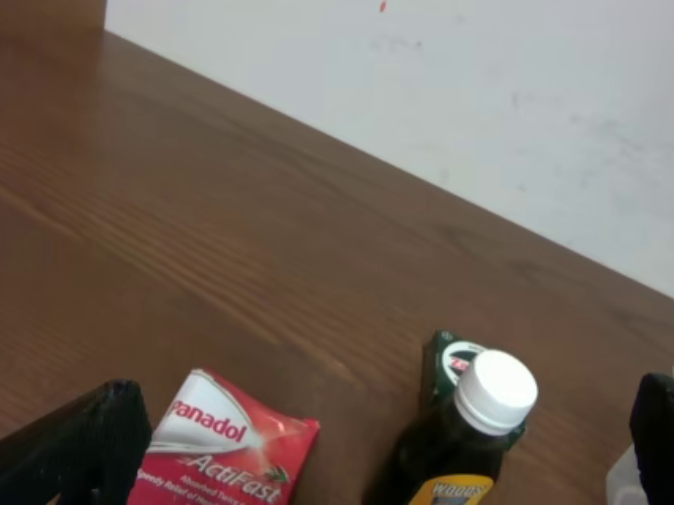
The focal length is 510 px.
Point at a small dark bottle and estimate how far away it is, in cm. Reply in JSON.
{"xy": [439, 471], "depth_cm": 21.8}
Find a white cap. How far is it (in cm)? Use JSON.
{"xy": [498, 392], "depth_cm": 20.3}
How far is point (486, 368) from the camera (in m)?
0.21
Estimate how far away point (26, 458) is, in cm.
6.5
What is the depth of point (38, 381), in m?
0.26
